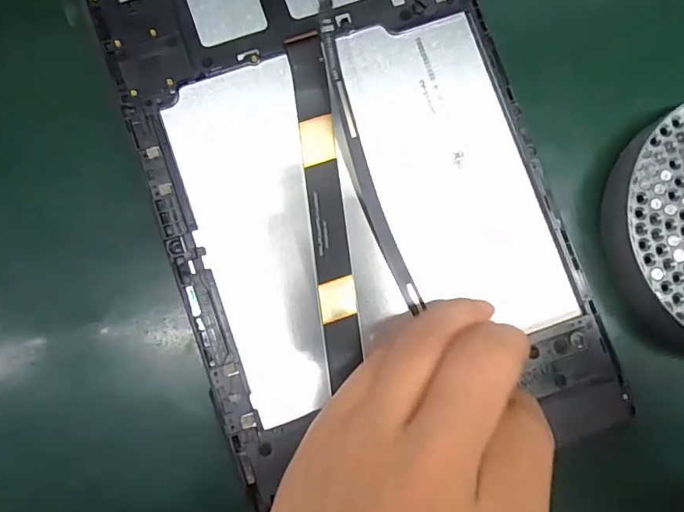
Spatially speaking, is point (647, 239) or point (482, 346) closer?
point (482, 346)

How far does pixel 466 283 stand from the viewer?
197mm

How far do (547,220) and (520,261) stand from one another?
2.0cm

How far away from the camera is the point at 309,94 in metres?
0.199

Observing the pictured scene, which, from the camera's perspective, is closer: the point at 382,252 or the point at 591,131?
the point at 382,252

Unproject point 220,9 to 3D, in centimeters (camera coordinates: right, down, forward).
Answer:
(-4.9, -9.9, 19.9)

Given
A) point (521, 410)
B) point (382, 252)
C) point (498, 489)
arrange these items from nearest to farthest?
point (498, 489) < point (521, 410) < point (382, 252)

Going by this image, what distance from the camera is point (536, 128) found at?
236mm

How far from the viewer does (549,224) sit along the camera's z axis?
0.201 metres

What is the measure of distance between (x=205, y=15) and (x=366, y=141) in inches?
3.24

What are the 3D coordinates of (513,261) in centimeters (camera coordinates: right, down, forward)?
(6.8, 0.2, 19.9)

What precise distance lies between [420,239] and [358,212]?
27 millimetres

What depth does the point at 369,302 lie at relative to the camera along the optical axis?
0.192 metres

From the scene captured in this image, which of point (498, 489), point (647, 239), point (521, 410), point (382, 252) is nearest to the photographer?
point (498, 489)

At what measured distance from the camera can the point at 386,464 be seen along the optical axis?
133mm

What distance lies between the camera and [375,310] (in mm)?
191

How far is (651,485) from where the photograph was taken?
0.231 meters

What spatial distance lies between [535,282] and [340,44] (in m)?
0.122

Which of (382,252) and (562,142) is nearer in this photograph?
(382,252)

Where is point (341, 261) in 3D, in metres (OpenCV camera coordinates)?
(0.000, 0.002, 0.195)

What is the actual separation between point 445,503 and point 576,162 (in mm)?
171

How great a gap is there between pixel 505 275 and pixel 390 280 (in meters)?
0.046

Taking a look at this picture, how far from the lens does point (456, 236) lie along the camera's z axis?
0.655 feet
